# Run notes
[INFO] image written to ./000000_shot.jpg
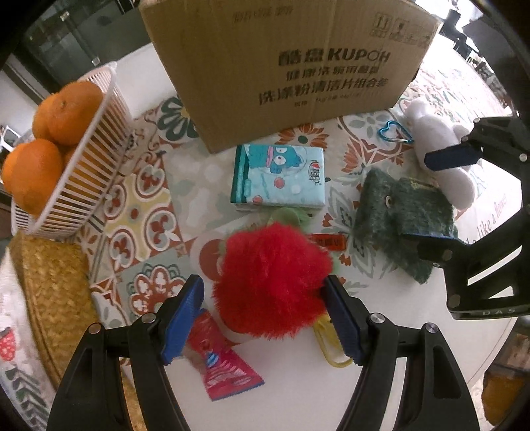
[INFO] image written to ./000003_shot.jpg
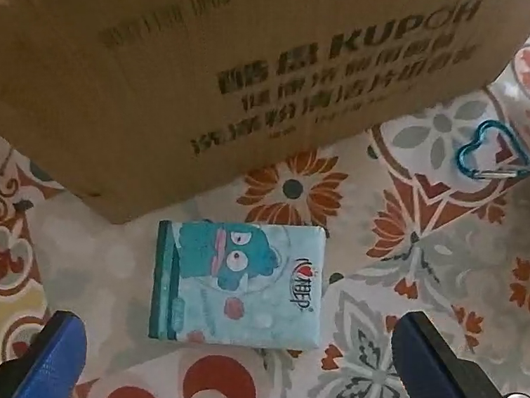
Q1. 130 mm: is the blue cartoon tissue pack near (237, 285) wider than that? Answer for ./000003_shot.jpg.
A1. No.

